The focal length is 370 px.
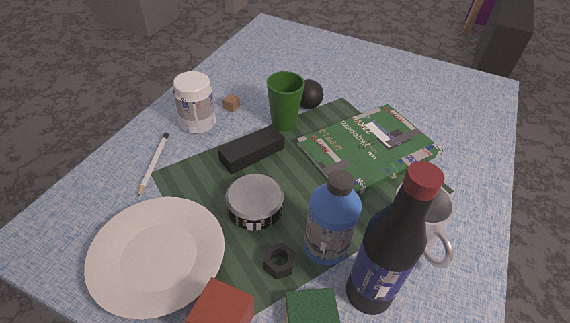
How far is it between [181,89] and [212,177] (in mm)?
151

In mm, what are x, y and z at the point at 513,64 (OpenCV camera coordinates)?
(1288, -548, 2070)

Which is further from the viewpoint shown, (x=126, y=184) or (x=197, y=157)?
(x=197, y=157)

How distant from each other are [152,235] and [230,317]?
0.187 meters

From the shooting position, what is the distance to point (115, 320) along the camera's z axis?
1.435 feet

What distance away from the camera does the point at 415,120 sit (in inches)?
28.17

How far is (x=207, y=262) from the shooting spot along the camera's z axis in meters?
0.480

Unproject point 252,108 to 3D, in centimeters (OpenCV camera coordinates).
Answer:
(-6.4, -10.5, 72.1)

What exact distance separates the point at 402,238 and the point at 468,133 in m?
0.443

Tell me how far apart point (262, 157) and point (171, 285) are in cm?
25.1

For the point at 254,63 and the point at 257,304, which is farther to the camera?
the point at 254,63

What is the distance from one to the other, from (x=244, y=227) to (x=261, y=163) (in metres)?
0.134

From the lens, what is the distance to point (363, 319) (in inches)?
17.73

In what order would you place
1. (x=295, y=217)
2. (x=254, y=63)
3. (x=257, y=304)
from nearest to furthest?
(x=257, y=304) < (x=295, y=217) < (x=254, y=63)

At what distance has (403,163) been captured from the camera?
615 mm

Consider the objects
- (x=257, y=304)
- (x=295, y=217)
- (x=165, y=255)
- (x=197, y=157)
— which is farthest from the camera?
(x=197, y=157)

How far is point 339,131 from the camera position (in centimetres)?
66.3

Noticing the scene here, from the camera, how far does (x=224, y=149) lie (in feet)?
1.971

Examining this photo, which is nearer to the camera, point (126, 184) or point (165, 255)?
point (165, 255)

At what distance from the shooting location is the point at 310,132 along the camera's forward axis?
2.227ft

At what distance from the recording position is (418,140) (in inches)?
25.76

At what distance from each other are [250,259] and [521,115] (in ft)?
7.242

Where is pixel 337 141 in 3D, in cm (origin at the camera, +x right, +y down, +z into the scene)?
(9.3, -3.5, 64.5)
